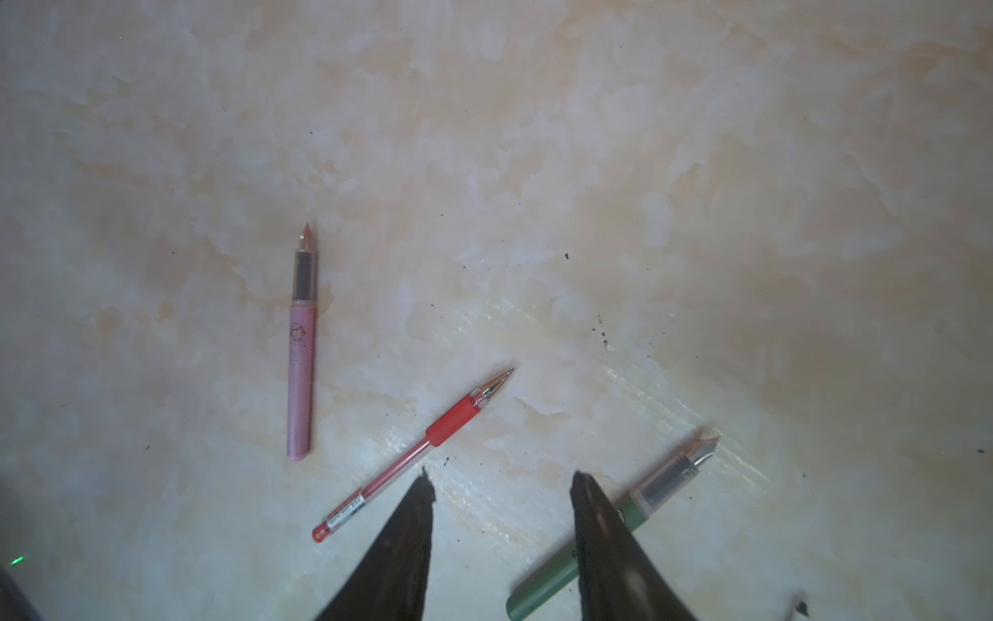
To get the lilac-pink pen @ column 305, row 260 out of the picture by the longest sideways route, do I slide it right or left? Right
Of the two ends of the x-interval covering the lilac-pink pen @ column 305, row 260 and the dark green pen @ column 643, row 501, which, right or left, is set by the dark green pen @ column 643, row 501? Right
